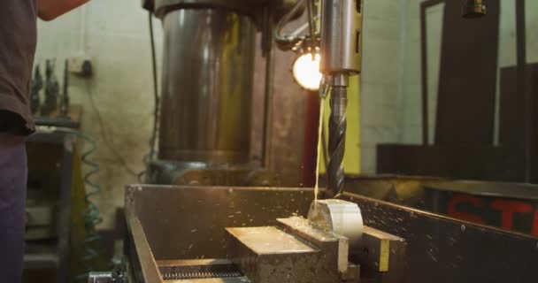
Please report the distance between the lens and pixel 126,33.
2.23 m.
Please report the distance between the lens and the metal rod at 268,102.
1.95 m.
Please report the distance between the lens and the drill bit at 337,140.
1.08 m.
Please report the distance between the lens and pixel 15,58.
1.11 m.
